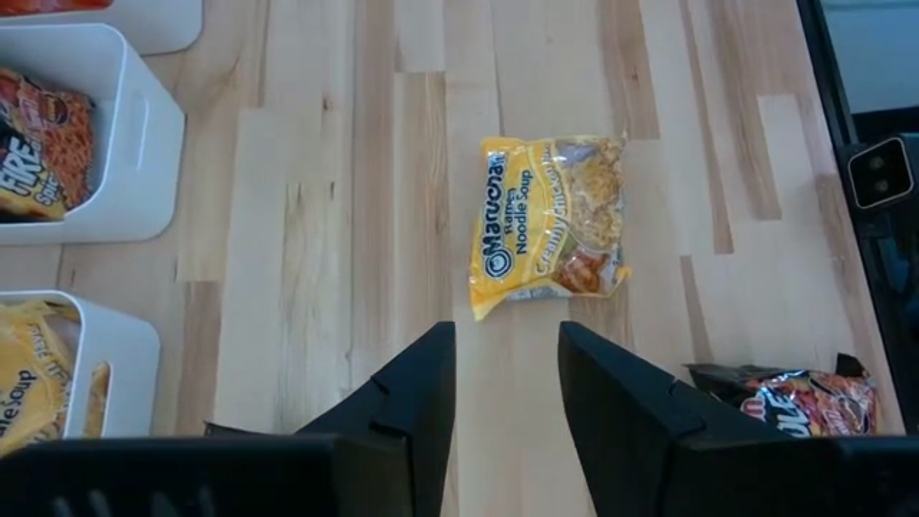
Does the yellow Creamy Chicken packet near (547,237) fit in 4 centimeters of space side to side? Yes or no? No.
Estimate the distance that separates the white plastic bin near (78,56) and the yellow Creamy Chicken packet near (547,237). 36.5 centimeters.
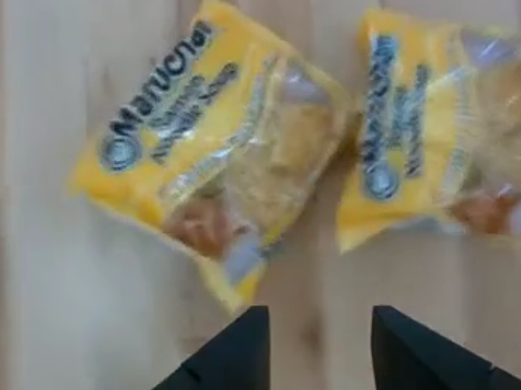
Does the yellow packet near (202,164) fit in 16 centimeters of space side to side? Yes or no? Yes.
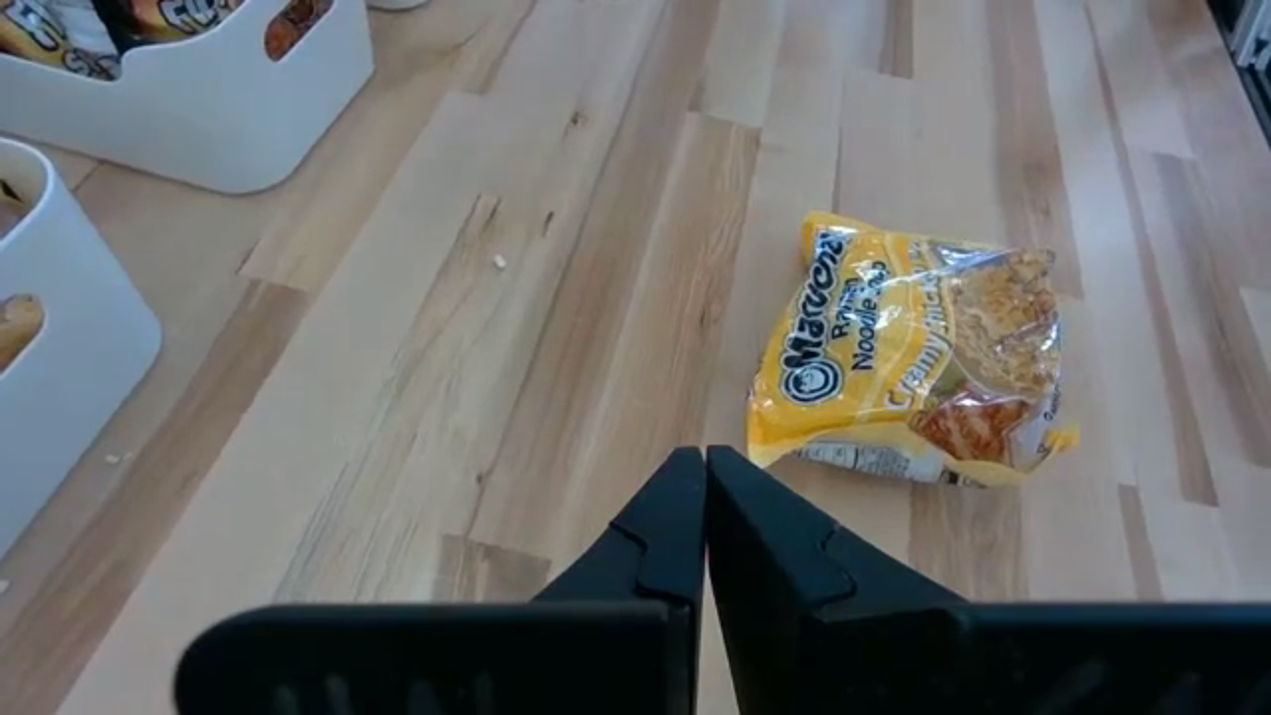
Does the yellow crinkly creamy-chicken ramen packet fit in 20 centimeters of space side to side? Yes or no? Yes.
